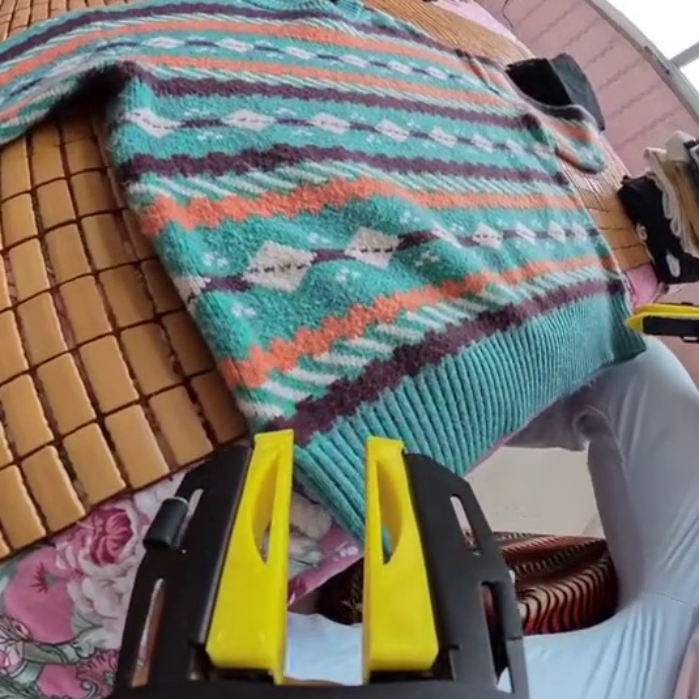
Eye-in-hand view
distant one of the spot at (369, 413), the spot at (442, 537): spot at (369, 413)
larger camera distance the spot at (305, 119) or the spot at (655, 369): spot at (655, 369)
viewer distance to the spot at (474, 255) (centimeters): 29.5
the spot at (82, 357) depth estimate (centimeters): 15.6
